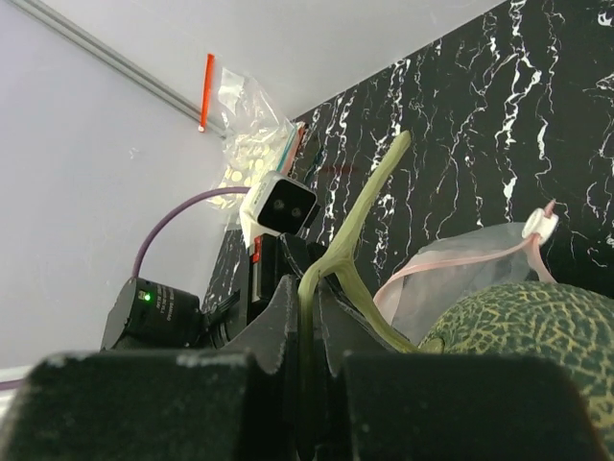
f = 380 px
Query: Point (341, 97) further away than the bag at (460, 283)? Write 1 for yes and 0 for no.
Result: 1
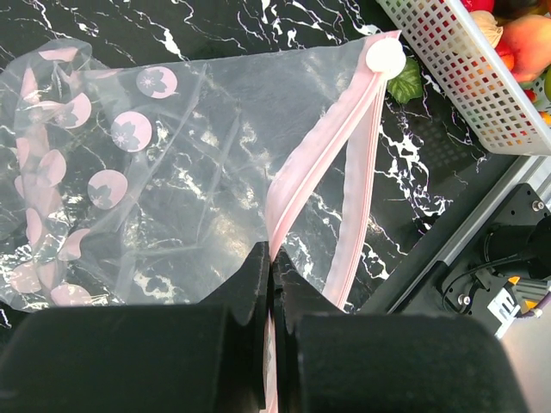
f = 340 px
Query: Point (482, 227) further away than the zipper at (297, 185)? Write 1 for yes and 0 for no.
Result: 1
